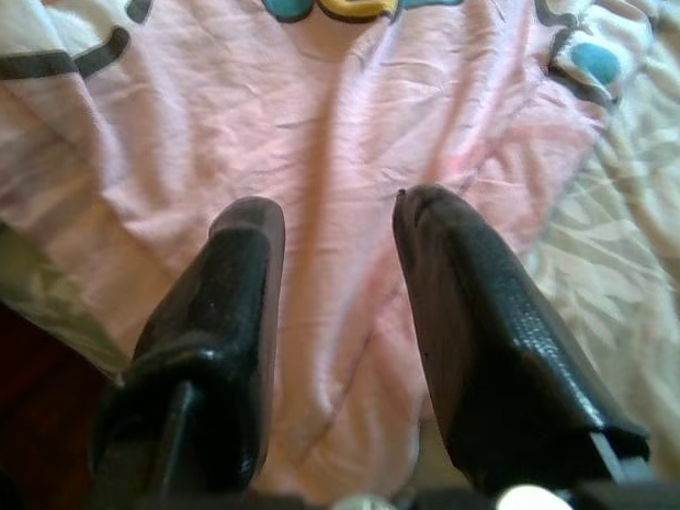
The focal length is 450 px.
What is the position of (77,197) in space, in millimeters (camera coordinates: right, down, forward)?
(-137, -30, 225)

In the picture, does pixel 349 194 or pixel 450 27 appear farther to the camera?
pixel 450 27

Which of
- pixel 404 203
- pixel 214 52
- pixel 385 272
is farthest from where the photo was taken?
pixel 214 52

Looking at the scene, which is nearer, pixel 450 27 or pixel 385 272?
pixel 385 272

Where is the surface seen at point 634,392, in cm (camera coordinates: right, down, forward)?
(13.4, 6.3, 20.1)

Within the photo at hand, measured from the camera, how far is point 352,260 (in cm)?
20.9

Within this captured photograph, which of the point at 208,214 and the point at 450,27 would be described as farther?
the point at 450,27

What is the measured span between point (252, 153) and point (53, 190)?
0.103 metres

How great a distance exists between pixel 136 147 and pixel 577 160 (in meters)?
0.234

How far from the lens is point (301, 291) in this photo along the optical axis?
209mm

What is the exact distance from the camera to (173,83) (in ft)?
0.766

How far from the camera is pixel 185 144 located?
0.754 ft

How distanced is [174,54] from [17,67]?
7.4 cm

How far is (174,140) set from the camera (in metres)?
0.229

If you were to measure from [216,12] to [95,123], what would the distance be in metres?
0.098

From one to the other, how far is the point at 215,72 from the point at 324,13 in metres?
0.077

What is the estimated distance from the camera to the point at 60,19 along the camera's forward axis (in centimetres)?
21.1

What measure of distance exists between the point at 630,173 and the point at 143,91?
0.894 ft

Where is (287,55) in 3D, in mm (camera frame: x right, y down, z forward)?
(-31, -117, 254)

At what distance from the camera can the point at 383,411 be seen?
19.7cm

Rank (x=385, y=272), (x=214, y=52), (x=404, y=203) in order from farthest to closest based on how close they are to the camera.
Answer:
(x=214, y=52), (x=385, y=272), (x=404, y=203)

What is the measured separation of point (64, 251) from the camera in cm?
23.5

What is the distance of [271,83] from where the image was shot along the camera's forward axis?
248 mm
